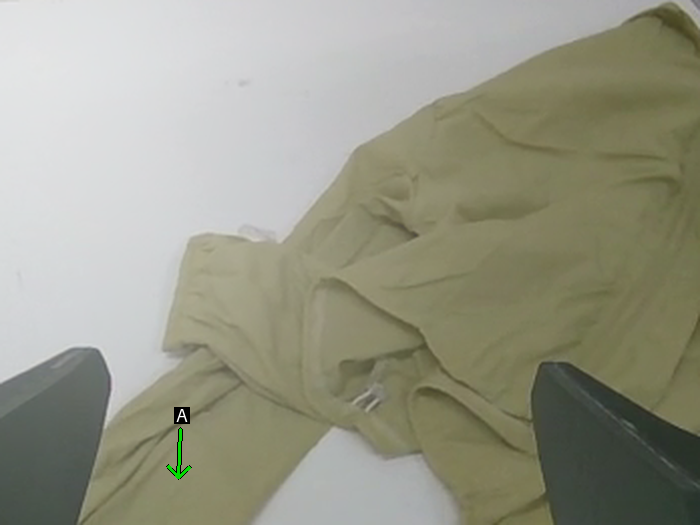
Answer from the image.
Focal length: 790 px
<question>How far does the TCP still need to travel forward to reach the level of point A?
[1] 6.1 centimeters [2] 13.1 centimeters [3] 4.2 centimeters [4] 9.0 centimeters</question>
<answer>2</answer>
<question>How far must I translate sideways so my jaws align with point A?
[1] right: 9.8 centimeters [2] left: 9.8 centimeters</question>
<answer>2</answer>
